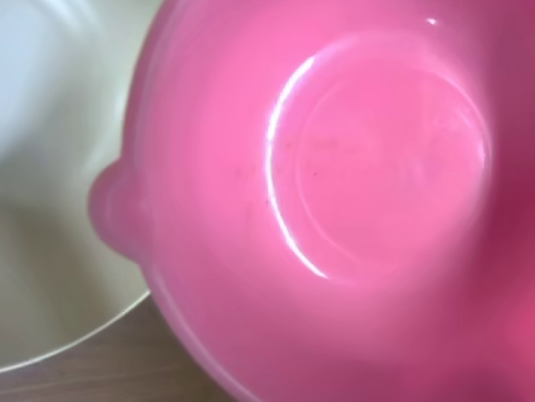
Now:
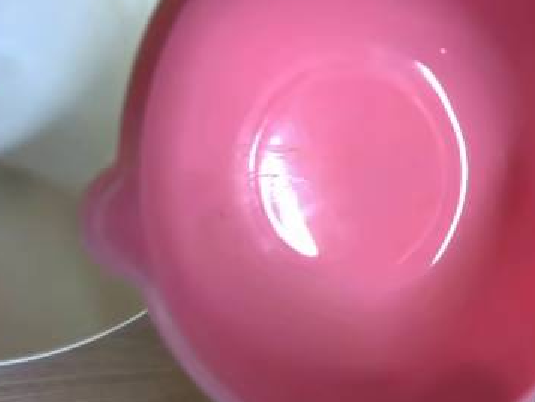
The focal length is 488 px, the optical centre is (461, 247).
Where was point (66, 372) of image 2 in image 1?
[43, 381]
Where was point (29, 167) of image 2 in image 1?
out of view
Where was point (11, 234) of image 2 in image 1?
out of view
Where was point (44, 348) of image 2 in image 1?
[28, 357]
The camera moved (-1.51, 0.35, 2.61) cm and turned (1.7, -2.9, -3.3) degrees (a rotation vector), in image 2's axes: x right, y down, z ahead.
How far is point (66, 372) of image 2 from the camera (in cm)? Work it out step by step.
Same point in image 1: (43, 381)
Lens distortion: too large to triangulate
Depth ≈ 33.6 cm
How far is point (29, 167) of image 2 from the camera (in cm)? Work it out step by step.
Same point in image 1: out of view, so can't triangulate
Depth ≈ 19.5 cm
